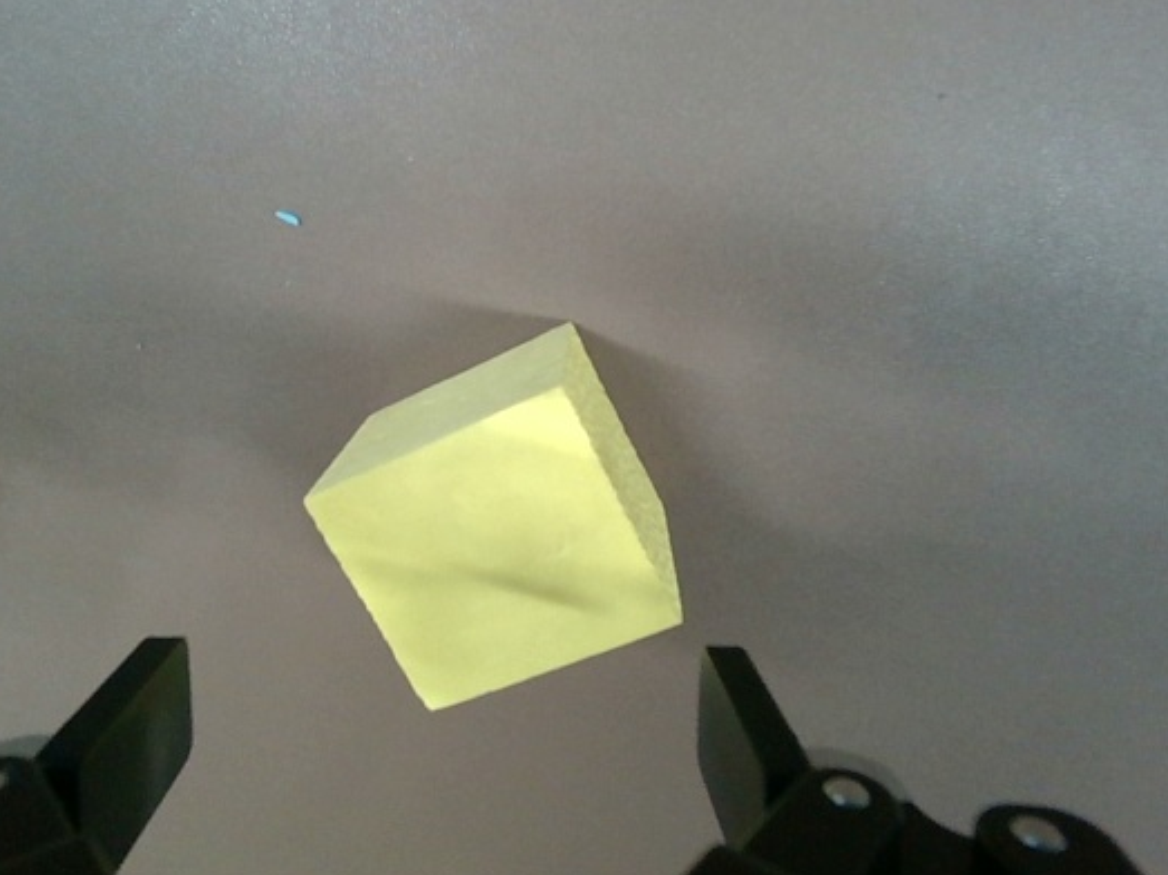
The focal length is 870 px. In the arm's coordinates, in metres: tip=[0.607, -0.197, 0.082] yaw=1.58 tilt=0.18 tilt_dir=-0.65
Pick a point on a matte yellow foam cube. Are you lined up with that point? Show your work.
Matte yellow foam cube: at (490, 518)
Going straight down, the gripper lands at: (468, 610)
Error right in the image ≈ 0.005 m
Error up in the image ≈ 0.022 m
Image right, in the arm's axes = (cos(yaw), sin(yaw)) = (cos(1.58), sin(1.58)) = (-0.009, 1.000)
Image up, in the arm's axes = (-sin(yaw), cos(yaw)) = (-1.000, -0.009)
Move = error right * image right + error up * image up = 0.005 * (-0.009, 1.000) + 0.022 * (-1.000, -0.009) = (-0.022, 0.005) m
Target = tip + move = (0.607, -0.197) + (-0.022, 0.005) = (0.585, -0.192) m
Length of the move = sqrt((-0.022)^2 + 0.005^2) = 0.023 m
Lined up (within 0.02 m)? 0.023 >= 0.02, so no
